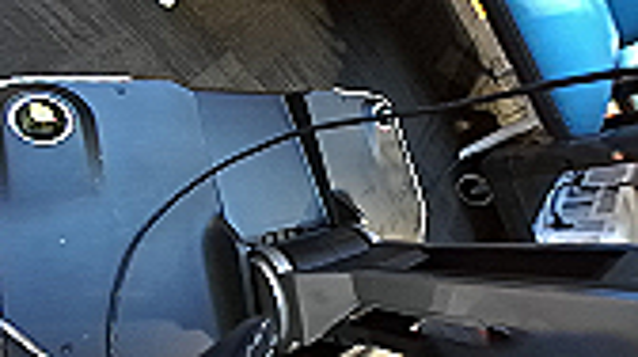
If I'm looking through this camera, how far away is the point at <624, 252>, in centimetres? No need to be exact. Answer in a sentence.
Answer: The distance from the camera to the point at <624, 252> is 22 centimetres.
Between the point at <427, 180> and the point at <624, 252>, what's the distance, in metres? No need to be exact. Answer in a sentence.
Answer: Measured point to point, the point at <427, 180> and the point at <624, 252> are 1.07 metres apart.
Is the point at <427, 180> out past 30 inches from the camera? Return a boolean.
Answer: True
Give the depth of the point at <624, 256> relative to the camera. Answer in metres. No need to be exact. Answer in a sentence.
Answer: The depth of the point at <624, 256> is 0.22 metres.
